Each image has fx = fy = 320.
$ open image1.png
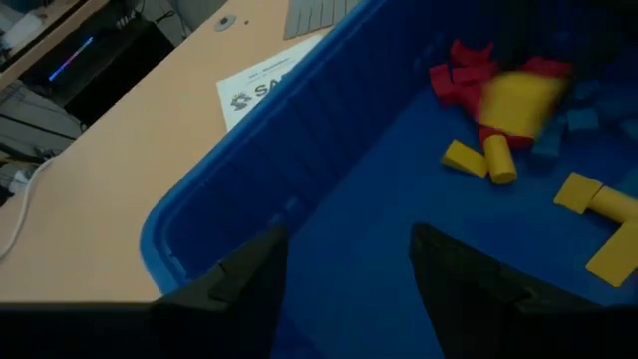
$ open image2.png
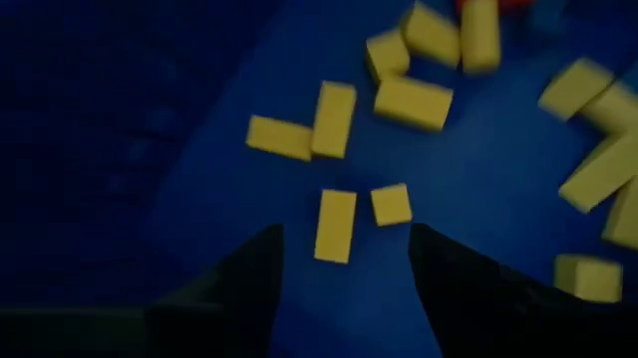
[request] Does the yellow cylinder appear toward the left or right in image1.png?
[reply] right
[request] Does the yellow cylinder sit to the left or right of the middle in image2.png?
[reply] right
